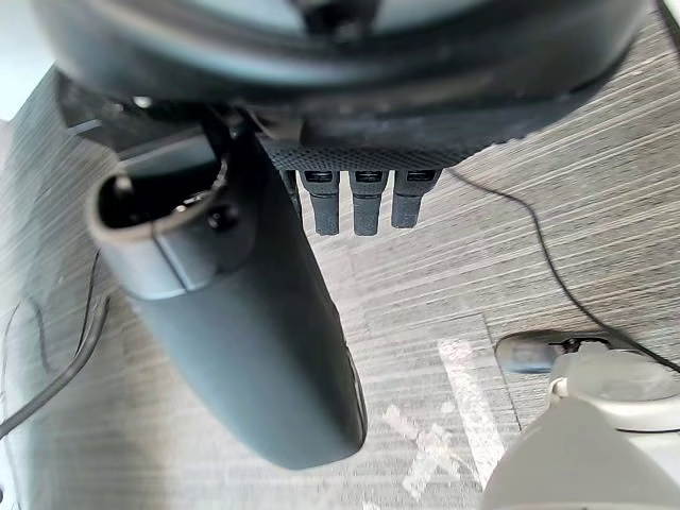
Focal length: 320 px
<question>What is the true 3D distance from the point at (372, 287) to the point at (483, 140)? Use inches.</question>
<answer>Roughly 26.5 inches in a straight line.</answer>
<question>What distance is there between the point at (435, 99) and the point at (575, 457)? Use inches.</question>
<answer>It's about 10.0 inches.</answer>
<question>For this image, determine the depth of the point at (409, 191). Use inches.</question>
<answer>Roughly 5.6 inches from the viewpoint.</answer>
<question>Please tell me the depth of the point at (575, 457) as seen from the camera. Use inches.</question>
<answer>The depth is 8.0 inches.</answer>
